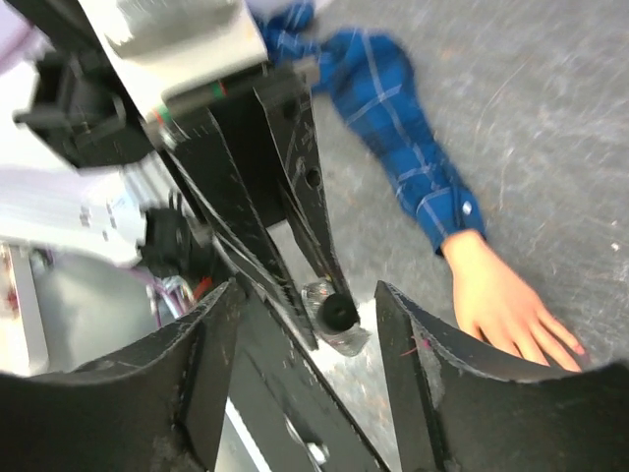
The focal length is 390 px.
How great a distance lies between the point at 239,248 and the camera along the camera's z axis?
0.589 feet

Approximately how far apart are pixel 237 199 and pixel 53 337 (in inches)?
26.77

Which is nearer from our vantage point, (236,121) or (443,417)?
(443,417)

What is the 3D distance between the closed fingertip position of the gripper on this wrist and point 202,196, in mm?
60

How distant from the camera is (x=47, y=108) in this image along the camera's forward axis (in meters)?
0.236

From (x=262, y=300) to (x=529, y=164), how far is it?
39.5 cm

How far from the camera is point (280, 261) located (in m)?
0.184

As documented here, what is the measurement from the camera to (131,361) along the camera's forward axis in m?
0.077

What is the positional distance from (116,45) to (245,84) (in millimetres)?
48

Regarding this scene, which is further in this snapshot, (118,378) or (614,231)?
(614,231)

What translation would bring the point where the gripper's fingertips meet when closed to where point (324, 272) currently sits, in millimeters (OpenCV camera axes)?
(8, -3, 40)

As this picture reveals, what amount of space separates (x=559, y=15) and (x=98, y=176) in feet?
2.717

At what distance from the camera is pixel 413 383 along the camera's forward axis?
94mm

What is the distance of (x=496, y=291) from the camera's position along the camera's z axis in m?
0.411

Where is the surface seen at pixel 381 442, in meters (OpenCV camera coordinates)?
(0.079, 0.236, 0.437)

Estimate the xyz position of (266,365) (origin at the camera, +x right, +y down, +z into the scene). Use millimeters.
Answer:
(-62, 172, 515)

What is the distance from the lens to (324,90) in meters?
0.619

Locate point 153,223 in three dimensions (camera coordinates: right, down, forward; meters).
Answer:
(-0.198, -0.016, 0.478)

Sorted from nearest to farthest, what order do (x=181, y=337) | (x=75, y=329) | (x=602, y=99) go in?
(x=181, y=337), (x=602, y=99), (x=75, y=329)

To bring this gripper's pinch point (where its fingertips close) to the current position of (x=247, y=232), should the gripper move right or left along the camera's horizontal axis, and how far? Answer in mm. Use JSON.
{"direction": "left", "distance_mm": 28}

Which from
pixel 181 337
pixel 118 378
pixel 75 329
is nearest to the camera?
pixel 118 378

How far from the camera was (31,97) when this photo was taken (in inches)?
9.42

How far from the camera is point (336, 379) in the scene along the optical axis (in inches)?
18.82

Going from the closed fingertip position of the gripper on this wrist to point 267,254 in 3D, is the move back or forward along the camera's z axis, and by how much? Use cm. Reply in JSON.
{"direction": "forward", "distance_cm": 3.1}

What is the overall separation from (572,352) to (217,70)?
0.440 m

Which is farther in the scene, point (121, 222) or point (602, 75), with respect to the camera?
point (602, 75)
